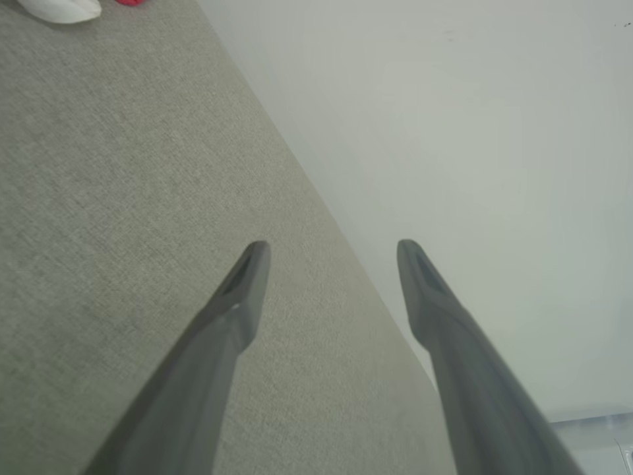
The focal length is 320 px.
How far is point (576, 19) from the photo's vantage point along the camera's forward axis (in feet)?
1.438

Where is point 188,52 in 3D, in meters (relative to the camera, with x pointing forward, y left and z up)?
(0.294, 0.115, 0.167)

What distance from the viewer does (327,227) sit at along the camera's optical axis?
1.444 feet

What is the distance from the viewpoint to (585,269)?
68.7 centimetres

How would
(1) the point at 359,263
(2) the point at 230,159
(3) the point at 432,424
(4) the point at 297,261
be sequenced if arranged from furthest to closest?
(3) the point at 432,424
(1) the point at 359,263
(4) the point at 297,261
(2) the point at 230,159

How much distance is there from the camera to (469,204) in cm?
64.6

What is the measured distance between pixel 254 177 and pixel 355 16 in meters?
0.363

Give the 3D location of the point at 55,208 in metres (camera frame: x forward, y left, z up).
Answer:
(0.159, 0.123, 0.014)

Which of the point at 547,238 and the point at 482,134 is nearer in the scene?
the point at 482,134

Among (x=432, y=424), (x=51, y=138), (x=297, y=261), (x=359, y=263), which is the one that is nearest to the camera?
(x=51, y=138)

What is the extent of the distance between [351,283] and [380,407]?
0.153 meters

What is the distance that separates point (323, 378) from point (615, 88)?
0.651 metres

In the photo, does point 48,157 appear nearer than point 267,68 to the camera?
Yes

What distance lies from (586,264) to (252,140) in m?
0.778

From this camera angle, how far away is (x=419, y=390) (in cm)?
54.6

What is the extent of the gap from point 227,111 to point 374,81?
0.327 metres

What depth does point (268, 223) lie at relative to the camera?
306 millimetres

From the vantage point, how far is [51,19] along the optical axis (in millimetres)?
180

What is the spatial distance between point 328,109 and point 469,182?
1.020ft

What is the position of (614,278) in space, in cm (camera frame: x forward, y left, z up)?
(68.7, -69.7, -9.9)

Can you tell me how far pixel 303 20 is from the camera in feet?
1.674

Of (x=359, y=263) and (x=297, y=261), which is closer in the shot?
(x=297, y=261)

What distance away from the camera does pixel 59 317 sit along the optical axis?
149 mm
